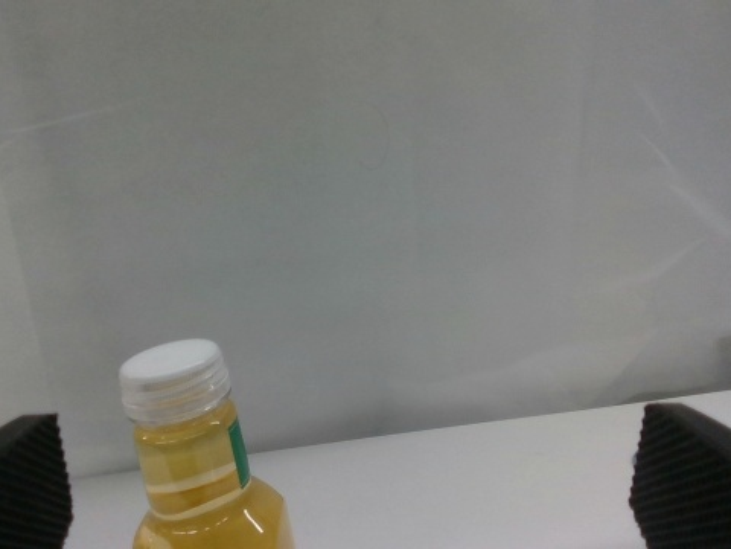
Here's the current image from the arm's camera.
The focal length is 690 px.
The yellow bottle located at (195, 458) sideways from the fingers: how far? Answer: Left by 53 millimetres
